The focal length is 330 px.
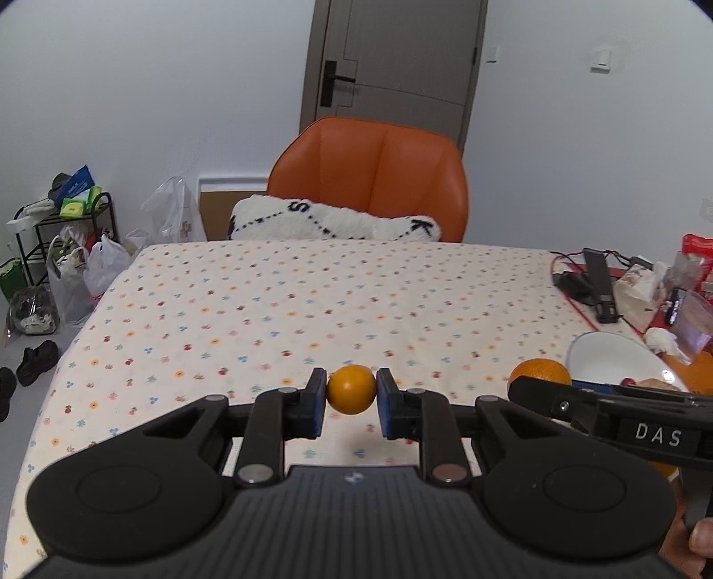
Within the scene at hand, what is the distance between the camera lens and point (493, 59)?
49.16 inches

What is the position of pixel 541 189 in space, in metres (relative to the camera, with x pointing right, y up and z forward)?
(0.753, 0.438, 1.130)

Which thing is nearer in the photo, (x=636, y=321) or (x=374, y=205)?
(x=636, y=321)

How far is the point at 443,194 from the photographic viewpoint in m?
0.700

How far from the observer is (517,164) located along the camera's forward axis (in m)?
1.247

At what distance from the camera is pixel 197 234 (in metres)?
1.426

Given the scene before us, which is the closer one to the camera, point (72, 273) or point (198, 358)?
point (198, 358)

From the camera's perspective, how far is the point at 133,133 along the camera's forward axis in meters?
1.219

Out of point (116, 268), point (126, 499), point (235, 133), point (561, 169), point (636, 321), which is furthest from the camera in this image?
point (235, 133)

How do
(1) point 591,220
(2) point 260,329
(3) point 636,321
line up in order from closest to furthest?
(2) point 260,329 < (3) point 636,321 < (1) point 591,220

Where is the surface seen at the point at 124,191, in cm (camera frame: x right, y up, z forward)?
(-119.9, 55.5, 136.6)

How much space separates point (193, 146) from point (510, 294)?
5.102ft

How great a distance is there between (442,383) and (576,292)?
0.328m

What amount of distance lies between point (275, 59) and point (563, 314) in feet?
5.059

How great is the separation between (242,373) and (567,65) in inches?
56.68

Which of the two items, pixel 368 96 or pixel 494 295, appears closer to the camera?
pixel 494 295

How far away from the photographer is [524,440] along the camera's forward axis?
67mm

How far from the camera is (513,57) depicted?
1.116 metres

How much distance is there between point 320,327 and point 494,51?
1735 mm

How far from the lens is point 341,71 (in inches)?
51.39

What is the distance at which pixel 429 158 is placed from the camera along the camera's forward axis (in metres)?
0.715

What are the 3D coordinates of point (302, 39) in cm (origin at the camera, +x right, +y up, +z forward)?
(-23.8, 119.9, 118.4)

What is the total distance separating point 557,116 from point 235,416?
1413 millimetres
